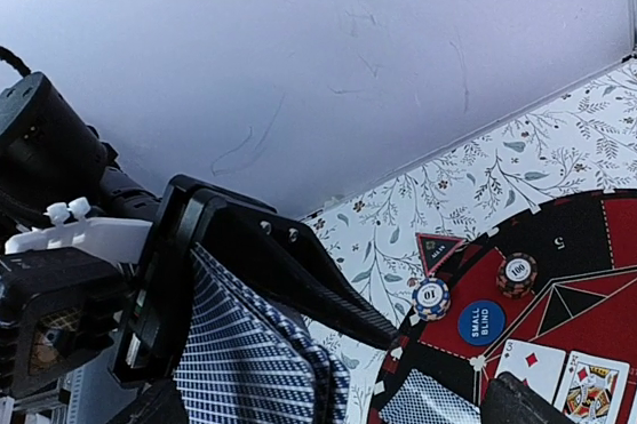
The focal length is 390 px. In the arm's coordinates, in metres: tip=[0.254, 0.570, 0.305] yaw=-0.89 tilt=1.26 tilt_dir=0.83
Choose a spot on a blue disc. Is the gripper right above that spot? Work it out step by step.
Blue disc: pixel (483, 318)
Spot straight below the gripper: (334, 401)
Error right in the image ≈ 0.031 m
Error up in the image ≈ 0.141 m
Image right, in the arm's axes = (cos(yaw), sin(yaw)) = (cos(-0.89), sin(-0.89)) = (0.629, -0.777)
Image up, in the arm's axes = (-sin(yaw), cos(yaw)) = (0.777, 0.629)
Move = error right × image right + error up × image up = 0.031 × (0.629, -0.777) + 0.141 × (0.777, 0.629) = (0.129, 0.065) m
Goal = tip + move = (0.254, 0.570) + (0.129, 0.065) = (0.383, 0.635) m
Length of the move = √(0.129² + 0.065²) = 0.144 m
Lined up (within 0.02 m)? 0.144 ≥ 0.02, so no
